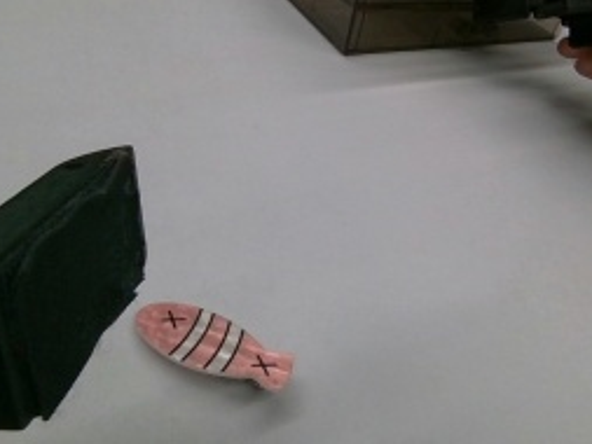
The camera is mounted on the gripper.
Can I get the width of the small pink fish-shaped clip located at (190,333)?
19 mm

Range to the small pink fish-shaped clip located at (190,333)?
164 mm

